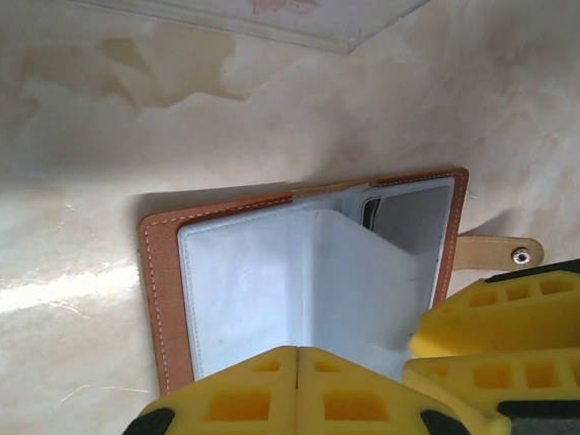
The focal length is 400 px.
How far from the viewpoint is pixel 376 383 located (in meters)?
0.072

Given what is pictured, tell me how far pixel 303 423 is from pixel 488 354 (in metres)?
0.080

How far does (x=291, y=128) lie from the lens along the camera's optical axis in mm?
149

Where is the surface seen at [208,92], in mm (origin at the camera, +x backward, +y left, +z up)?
(-130, 27, 41)

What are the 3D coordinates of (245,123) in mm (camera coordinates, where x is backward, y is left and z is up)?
(-140, 16, 33)

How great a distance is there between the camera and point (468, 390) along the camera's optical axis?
106mm

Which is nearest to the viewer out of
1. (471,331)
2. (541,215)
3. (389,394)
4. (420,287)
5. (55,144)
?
(389,394)

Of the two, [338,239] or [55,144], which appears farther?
[338,239]

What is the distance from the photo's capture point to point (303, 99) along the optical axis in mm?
147

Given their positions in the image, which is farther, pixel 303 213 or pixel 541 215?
pixel 541 215

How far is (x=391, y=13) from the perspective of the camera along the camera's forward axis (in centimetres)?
15.3

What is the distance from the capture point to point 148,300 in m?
0.144

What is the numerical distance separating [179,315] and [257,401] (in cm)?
8.7

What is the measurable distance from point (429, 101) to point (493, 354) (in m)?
0.111

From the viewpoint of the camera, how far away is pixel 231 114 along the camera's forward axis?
137mm

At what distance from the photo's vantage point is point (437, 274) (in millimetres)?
220

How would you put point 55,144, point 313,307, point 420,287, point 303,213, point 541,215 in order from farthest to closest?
point 541,215
point 420,287
point 313,307
point 303,213
point 55,144

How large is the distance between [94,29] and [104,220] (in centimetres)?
5.6

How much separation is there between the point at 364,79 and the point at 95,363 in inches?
5.82

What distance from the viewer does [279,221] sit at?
0.158 meters

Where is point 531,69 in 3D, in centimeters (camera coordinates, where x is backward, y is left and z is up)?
(-20.3, -12.5, 7.7)

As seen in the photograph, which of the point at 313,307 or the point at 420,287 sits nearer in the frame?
the point at 313,307

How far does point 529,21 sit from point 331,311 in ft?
0.555
